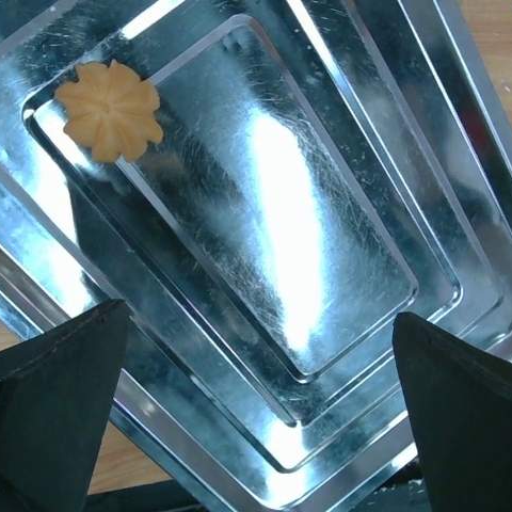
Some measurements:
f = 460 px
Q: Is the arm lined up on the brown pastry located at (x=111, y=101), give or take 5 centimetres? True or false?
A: False
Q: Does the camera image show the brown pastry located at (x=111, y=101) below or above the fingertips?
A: Above
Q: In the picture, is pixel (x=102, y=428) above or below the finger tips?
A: Below
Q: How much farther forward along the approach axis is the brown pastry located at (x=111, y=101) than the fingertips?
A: Approximately 9.3 centimetres
